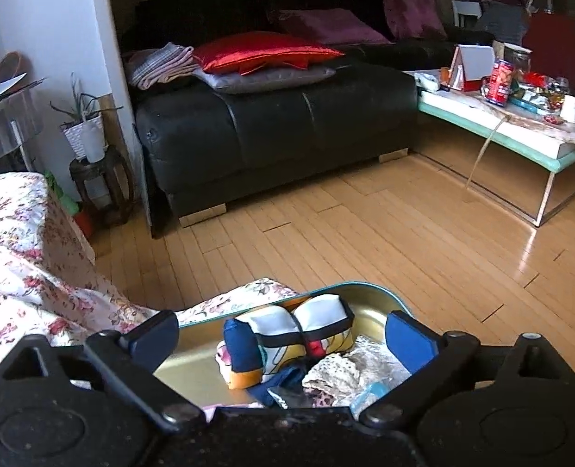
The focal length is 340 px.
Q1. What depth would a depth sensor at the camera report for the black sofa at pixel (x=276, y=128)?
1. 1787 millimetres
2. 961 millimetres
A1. 2.

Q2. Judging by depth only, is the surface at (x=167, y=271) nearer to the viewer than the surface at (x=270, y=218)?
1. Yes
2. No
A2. 1.

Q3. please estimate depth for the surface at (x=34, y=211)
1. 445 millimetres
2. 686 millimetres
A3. 1.

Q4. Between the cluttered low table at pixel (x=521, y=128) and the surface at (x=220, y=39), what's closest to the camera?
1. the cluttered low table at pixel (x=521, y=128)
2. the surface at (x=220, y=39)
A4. 1.

